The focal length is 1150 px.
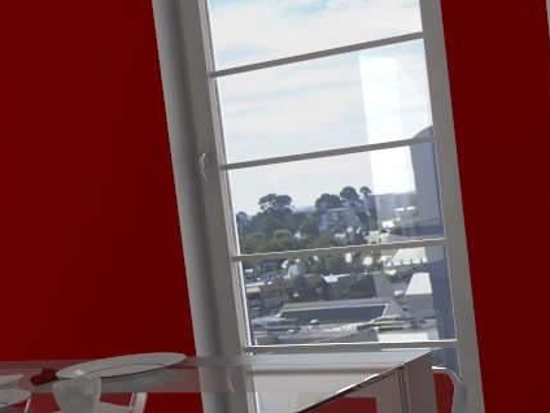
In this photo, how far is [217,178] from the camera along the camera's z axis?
12.7 ft

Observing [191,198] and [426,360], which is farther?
[191,198]

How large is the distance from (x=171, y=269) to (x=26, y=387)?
2.04 m

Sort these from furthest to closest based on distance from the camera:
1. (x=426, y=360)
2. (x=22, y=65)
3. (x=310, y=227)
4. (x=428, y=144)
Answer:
(x=22, y=65) → (x=310, y=227) → (x=428, y=144) → (x=426, y=360)

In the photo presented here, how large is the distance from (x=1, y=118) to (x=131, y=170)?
62cm

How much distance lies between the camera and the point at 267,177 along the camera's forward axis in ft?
12.4

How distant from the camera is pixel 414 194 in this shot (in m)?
3.52

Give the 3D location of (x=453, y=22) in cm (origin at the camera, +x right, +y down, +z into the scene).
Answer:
(50, -51, 328)

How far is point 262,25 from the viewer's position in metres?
3.75

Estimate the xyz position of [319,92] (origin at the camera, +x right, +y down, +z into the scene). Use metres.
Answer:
(0.14, -0.36, 3.66)

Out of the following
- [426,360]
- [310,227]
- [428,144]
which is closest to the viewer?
[426,360]

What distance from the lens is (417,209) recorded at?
139 inches

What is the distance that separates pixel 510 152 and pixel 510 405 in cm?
72

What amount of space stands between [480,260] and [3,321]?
192 cm

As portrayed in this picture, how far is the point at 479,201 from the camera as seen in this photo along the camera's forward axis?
3284 millimetres

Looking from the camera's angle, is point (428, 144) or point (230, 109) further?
point (230, 109)

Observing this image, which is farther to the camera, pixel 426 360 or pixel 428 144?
pixel 428 144

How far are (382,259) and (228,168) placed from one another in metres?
0.63

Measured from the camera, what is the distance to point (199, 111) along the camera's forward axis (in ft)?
12.8

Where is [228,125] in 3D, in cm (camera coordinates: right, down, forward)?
(-15, -27, 385)

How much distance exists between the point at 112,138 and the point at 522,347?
1570mm

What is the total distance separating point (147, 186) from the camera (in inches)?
153

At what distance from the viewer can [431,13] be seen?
3432mm
